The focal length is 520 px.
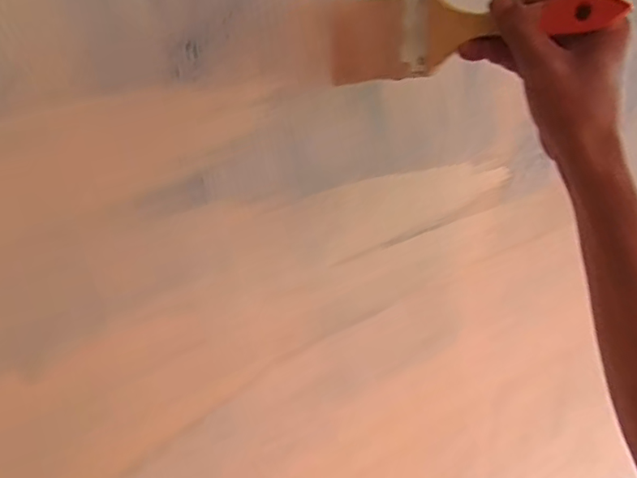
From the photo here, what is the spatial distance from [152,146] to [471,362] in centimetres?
59.2

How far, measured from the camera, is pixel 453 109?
1.771 feet

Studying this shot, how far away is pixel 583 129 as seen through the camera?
1.118ft

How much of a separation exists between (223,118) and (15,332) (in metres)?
0.215

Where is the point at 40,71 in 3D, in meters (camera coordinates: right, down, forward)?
(-0.174, -0.105, 0.319)

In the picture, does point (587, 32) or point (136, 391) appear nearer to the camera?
point (587, 32)

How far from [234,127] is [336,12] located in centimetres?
12.2

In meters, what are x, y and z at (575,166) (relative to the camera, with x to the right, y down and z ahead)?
(0.174, -0.049, 0.361)

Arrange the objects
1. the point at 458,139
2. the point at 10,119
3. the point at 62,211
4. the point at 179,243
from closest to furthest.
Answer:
1. the point at 10,119
2. the point at 62,211
3. the point at 179,243
4. the point at 458,139

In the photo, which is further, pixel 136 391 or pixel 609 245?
pixel 136 391

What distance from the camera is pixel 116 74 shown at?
1.127ft

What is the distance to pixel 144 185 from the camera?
1.243 ft

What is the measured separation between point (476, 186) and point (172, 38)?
1.335 ft

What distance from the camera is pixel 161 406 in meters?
0.447

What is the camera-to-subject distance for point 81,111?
1.116 feet

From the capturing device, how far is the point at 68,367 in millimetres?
395

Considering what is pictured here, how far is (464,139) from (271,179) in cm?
24.9

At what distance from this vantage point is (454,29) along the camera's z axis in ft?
1.257

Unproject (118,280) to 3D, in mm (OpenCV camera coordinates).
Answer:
(-150, 31, 387)

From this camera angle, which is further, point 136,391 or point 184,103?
point 136,391

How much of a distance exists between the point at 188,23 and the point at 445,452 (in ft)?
2.507

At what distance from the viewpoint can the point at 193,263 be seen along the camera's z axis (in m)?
0.422

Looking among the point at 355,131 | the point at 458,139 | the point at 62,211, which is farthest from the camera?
the point at 458,139
